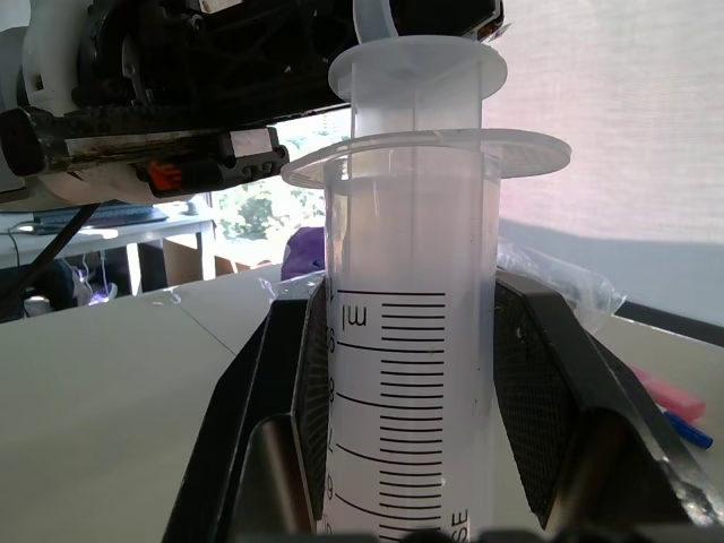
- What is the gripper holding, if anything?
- A plastic syringe
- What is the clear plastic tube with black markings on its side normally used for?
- Measuring and dispensing liquids
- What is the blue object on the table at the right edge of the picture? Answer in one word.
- Pen
- Who's farther from the camera here, the syringe at (413, 339) or the spot at pixel (691, 439)? Answer in a sentence.
- In terms of distance to the camera, between the syringe at (413, 339) and the spot at pixel (691, 439) the larger belongs to the spot at pixel (691, 439).
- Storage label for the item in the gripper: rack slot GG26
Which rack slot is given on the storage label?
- The label gives rack slot GG26.
